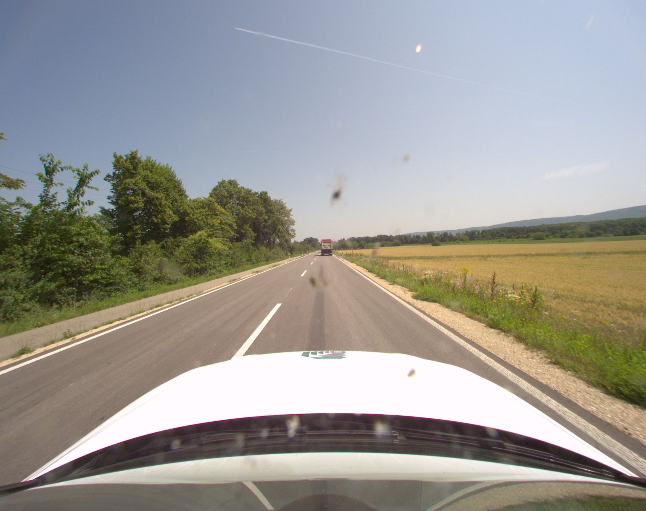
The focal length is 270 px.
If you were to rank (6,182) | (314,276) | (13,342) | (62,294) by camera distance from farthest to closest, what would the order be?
1. (314,276)
2. (62,294)
3. (6,182)
4. (13,342)

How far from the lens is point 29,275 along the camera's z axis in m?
8.92

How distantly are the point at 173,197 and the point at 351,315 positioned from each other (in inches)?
945

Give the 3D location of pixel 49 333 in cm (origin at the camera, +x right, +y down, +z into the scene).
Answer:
(-681, 190, 677)

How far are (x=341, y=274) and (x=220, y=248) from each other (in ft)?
36.9

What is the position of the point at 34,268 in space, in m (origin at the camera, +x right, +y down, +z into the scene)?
(-9.74, 0.42, 9.10)

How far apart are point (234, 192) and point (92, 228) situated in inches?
1195

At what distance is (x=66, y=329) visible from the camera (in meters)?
7.08

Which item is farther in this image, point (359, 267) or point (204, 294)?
point (359, 267)

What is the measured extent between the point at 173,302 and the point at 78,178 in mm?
6134

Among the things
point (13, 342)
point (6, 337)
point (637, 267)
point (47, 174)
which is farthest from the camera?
point (637, 267)

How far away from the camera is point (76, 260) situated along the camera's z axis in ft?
33.2

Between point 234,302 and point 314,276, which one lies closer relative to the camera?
point 234,302

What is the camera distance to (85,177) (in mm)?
10015

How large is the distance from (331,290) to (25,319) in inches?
387

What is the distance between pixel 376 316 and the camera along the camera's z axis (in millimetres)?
6263

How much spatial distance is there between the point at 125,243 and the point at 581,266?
116ft

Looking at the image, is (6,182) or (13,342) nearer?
(13,342)

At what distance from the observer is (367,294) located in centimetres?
913

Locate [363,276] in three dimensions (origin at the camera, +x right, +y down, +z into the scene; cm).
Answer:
(220, 111, 1510)

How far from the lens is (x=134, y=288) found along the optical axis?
13.0 meters

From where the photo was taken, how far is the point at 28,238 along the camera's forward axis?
9.15m

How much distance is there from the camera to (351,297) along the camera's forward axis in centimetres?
853
